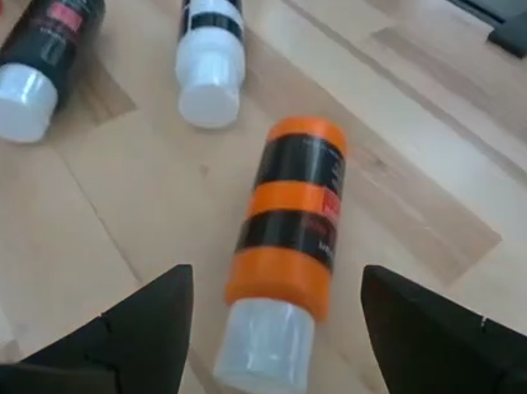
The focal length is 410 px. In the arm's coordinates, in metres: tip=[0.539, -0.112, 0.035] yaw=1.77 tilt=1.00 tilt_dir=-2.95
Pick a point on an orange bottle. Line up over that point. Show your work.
Orange bottle: at (283, 236)
Spot straight below the gripper: (284, 299)
Gap right in the image ≈ 0.001 m
Gap up in the image ≈ 0.019 m
Image right, in the arm's axes = (cos(yaw), sin(yaw)) = (cos(1.77), sin(1.77)) = (-0.198, 0.980)
Image up, in the arm's axes = (-sin(yaw), cos(yaw)) = (-0.980, -0.198)
Move = gap right · image right + gap up · image up = 0.001 · (-0.198, 0.980) + 0.019 · (-0.980, -0.198) = (-0.019, -0.003) m
Target = tip + move = (0.539, -0.112) + (-0.019, -0.003) = (0.520, -0.115) m
Distance to move = √((-0.019)² + (-0.003)²) = 0.019 m
Lined up before moving (within 0.02 m)? 0.019 < 0.02, so yes
